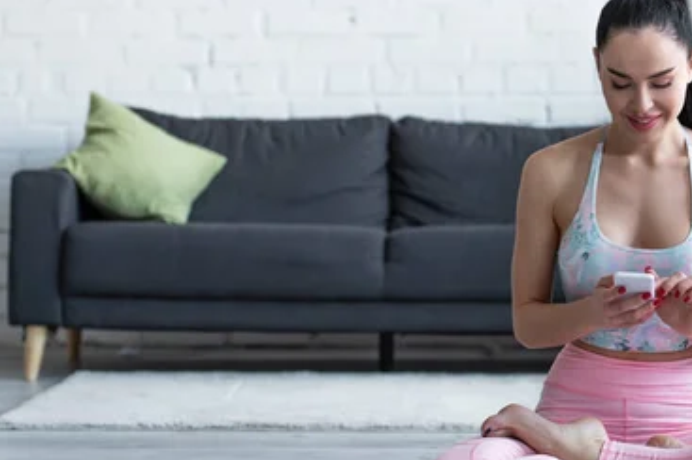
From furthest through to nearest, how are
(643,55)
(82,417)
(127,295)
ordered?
(127,295), (82,417), (643,55)

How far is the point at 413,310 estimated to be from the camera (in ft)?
15.5

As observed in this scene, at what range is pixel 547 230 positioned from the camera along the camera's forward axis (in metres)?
2.82

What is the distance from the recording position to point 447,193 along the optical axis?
5189 mm

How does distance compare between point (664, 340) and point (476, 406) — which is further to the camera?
point (476, 406)

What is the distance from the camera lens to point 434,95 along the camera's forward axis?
18.2 ft

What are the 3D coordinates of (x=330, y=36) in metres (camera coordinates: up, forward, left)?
(0.65, 5.57, 0.05)

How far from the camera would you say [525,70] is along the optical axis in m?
5.54

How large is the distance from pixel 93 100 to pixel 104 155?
28 centimetres

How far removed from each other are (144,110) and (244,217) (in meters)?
0.52

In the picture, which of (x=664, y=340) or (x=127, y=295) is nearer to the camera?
(x=664, y=340)

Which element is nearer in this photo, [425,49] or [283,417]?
[283,417]

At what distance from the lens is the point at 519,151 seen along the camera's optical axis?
205 inches

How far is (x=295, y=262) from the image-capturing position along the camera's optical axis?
472 centimetres

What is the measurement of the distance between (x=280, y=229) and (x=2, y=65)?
1.39 m

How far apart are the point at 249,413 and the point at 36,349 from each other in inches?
40.0

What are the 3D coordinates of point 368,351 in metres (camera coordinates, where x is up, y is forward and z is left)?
(-0.40, 5.54, -0.08)

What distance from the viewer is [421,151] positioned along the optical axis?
207 inches

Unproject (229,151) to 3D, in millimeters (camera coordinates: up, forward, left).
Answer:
(250, 5304, 372)

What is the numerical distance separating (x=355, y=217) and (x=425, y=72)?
2.14 feet

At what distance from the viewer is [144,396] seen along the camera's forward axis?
4.35m

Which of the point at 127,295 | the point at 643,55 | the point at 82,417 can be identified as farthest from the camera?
the point at 127,295

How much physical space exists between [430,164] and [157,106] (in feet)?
3.28
